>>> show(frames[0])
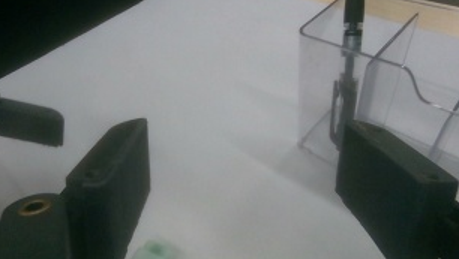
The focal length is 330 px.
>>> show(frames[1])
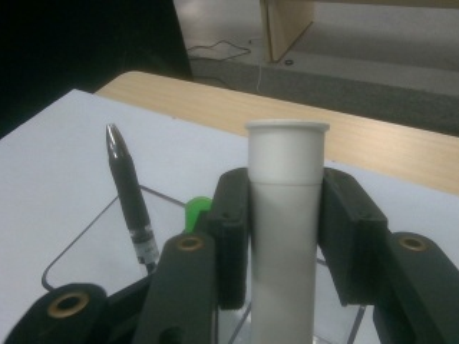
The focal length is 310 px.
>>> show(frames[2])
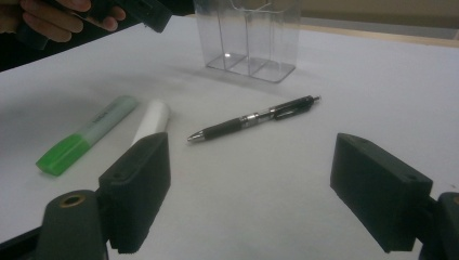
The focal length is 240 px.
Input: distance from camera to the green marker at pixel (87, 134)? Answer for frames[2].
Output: Approximately 24 cm.
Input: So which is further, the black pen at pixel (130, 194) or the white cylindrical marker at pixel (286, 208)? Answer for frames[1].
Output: The black pen.
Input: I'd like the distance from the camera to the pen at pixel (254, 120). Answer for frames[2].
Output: Approximately 24 cm.
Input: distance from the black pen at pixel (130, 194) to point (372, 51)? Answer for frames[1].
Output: Approximately 186 cm.
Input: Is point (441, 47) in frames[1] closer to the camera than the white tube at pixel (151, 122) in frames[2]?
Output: No.
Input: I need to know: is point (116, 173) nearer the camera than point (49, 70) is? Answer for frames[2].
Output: Yes.
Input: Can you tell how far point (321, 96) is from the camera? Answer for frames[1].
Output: Approximately 148 cm.
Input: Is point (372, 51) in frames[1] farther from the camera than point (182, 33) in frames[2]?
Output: Yes.
